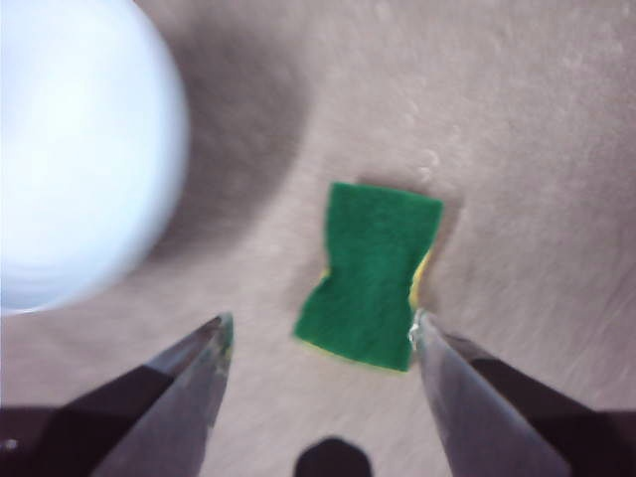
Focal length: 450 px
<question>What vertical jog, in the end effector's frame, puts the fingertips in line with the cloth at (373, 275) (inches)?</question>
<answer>Down by 1.4 inches</answer>
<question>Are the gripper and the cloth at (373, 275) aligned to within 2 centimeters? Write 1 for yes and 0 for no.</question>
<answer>0</answer>
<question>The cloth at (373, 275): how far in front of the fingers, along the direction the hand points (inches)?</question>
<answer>4.2 inches</answer>
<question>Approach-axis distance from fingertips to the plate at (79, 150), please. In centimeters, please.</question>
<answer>21.7 centimeters</answer>
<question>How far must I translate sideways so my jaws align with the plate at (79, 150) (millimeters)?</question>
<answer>Left by 180 millimeters</answer>
